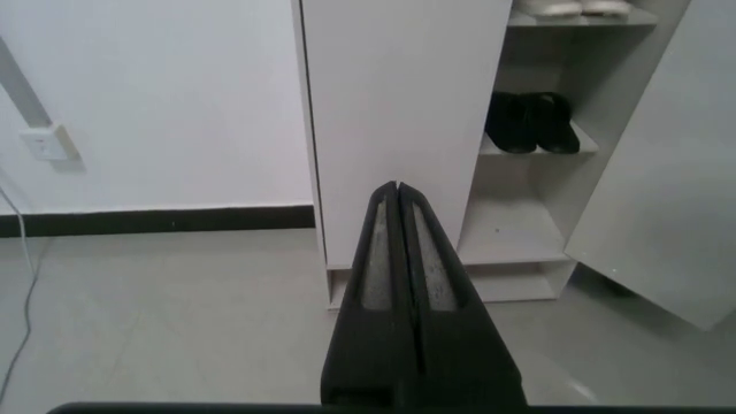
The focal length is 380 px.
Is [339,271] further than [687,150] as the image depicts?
Yes

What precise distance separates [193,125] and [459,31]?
1.825ft

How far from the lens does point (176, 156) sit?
0.79 metres

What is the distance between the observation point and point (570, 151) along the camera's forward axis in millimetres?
597

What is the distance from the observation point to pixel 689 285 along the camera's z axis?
0.57 meters

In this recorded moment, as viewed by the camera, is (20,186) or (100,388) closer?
(100,388)

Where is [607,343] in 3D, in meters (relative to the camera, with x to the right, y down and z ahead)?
(0.470, 0.256, 0.732)

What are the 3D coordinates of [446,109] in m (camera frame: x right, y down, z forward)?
(0.104, -0.133, 0.491)

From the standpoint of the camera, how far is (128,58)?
2.187 feet

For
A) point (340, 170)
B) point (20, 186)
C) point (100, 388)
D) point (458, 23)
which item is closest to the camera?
point (458, 23)

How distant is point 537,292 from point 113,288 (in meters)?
0.90

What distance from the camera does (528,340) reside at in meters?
0.73

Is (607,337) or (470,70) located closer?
(470,70)

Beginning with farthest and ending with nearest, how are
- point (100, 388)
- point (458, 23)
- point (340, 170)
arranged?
point (100, 388)
point (340, 170)
point (458, 23)

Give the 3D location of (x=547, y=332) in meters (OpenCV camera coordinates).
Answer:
(0.360, 0.240, 0.747)

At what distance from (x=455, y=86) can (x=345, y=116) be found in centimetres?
14.3

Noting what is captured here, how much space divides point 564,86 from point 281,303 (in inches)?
27.61

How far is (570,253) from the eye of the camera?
0.69 metres

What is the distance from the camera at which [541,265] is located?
0.82m

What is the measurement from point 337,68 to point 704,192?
0.51 meters

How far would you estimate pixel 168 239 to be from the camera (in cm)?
90.4

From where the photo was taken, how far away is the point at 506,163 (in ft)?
2.77

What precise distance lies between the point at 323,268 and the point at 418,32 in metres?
0.41
